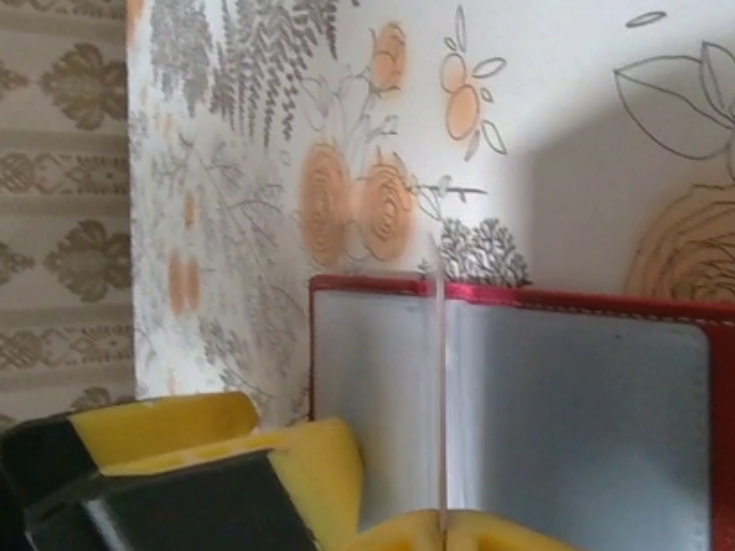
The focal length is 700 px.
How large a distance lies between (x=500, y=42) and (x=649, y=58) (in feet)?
0.132

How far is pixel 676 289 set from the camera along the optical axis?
0.347 ft

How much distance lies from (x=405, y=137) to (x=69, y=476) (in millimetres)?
164

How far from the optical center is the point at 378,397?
184mm

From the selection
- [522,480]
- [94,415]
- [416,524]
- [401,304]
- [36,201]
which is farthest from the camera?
[36,201]

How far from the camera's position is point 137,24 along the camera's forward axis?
488 mm

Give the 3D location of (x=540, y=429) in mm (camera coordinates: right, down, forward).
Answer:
(33, 29, 131)

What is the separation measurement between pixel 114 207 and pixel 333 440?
487mm

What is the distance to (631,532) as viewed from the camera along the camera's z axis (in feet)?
0.368

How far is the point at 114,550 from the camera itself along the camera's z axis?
0.140 meters

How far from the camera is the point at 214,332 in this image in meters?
0.349

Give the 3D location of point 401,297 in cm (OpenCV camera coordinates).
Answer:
(0.9, 0.5, 17.3)

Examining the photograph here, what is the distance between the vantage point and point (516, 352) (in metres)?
0.137

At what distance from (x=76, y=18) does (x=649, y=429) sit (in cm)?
59.3

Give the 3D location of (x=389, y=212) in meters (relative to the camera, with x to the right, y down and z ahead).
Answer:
(0.006, -0.017, 0.187)

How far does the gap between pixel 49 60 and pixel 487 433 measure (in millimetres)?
548

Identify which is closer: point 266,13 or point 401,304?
point 401,304

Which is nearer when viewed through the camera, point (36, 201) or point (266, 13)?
point (266, 13)

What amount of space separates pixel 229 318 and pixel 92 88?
353 millimetres

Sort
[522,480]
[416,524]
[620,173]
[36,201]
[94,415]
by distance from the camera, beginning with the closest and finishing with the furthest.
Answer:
[416,524]
[620,173]
[522,480]
[94,415]
[36,201]

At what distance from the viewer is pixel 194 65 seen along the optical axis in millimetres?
358

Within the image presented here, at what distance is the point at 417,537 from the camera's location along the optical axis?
8.1 cm

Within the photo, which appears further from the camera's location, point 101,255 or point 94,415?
point 101,255
